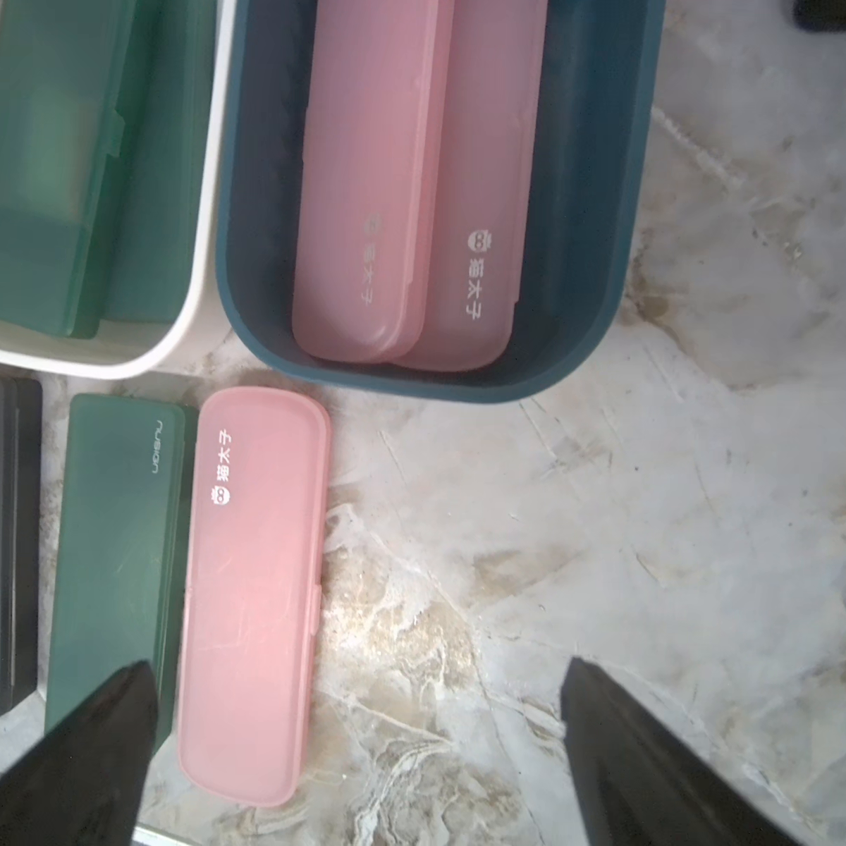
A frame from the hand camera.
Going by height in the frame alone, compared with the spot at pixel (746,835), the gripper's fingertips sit higher.
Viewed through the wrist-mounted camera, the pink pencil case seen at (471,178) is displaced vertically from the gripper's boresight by 8.4cm up.
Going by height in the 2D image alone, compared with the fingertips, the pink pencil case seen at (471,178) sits higher.
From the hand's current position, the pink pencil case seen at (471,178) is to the right.
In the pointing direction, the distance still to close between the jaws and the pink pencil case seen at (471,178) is 18.1cm.
